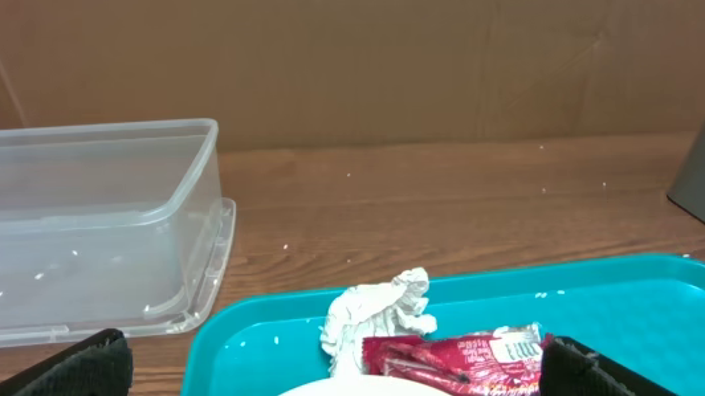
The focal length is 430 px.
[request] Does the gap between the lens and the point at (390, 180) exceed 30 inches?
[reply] No
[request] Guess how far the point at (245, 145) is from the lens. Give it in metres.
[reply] Maybe 0.615 metres.
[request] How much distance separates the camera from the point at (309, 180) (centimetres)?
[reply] The point at (309, 180) sits about 53.0 centimetres away.
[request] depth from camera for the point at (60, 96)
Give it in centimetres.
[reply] Roughly 56.6 centimetres.
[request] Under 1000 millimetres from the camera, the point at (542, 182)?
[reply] Yes
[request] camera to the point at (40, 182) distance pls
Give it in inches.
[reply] It's 17.1 inches away.
